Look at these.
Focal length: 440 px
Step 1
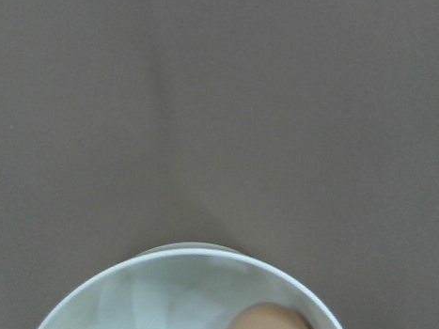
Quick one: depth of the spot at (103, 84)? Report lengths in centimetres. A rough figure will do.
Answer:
18 cm.
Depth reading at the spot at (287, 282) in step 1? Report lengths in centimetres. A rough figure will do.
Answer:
18 cm.
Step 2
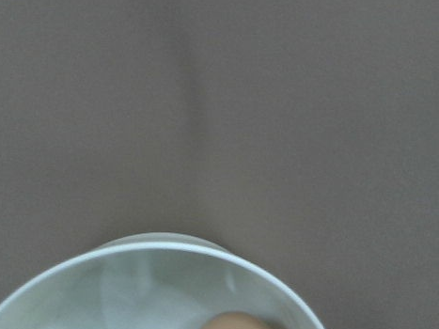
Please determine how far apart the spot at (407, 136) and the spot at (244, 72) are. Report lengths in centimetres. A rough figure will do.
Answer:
7 cm.
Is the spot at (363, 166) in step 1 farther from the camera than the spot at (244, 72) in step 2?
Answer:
Yes.
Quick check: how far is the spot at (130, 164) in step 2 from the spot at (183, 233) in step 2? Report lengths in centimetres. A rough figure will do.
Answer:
3 cm.
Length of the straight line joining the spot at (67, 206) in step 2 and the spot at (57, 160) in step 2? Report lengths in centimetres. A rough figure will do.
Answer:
2 cm.
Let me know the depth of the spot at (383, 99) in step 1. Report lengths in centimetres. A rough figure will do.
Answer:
19 cm.
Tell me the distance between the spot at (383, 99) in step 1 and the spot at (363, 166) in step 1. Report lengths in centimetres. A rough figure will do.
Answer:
3 cm.
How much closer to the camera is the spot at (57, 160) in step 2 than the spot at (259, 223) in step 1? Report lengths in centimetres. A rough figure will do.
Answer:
3 cm.
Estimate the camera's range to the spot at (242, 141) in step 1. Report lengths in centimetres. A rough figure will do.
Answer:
19 cm.
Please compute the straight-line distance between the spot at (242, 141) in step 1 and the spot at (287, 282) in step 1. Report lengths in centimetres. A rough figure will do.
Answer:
6 cm.
